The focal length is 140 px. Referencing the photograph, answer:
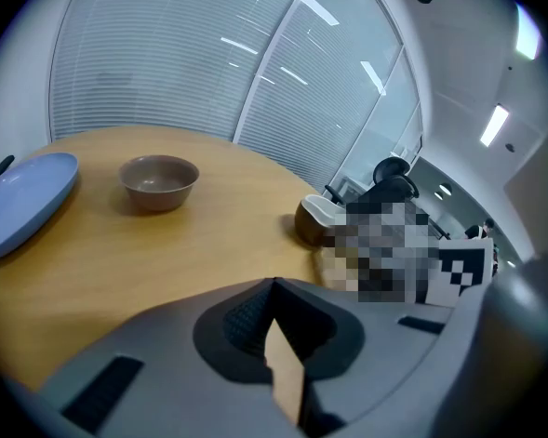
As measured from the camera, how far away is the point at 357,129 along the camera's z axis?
102.5 cm

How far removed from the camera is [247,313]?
0.073 metres

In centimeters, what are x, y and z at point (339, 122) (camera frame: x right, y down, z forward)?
(51.0, -74.8, 89.6)

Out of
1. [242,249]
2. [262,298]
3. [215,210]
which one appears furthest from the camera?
[215,210]

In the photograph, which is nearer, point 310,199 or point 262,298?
point 262,298

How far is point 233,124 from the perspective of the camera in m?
0.637

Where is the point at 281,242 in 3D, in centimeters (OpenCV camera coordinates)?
(1.2, 3.7, 21.9)

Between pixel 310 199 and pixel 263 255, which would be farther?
pixel 310 199

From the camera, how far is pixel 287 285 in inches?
3.69

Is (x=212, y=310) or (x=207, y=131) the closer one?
(x=212, y=310)

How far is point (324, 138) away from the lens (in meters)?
0.946

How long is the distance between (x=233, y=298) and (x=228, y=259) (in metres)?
0.091

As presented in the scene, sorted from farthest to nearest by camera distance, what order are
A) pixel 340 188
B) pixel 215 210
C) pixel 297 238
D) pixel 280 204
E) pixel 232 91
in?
pixel 340 188 → pixel 232 91 → pixel 280 204 → pixel 297 238 → pixel 215 210

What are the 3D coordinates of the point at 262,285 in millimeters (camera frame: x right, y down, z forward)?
(-8, 48, 94)

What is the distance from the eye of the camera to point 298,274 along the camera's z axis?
7.20 inches

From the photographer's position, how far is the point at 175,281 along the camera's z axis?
114 millimetres

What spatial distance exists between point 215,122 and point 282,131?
0.402 metres

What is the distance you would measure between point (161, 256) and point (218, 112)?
2.417ft

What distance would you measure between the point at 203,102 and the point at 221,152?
14.75 inches

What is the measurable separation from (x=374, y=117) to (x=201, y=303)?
1.706 meters

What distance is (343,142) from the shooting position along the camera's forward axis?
3.502ft

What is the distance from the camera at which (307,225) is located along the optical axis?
0.217 metres

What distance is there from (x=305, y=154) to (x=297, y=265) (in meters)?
0.987
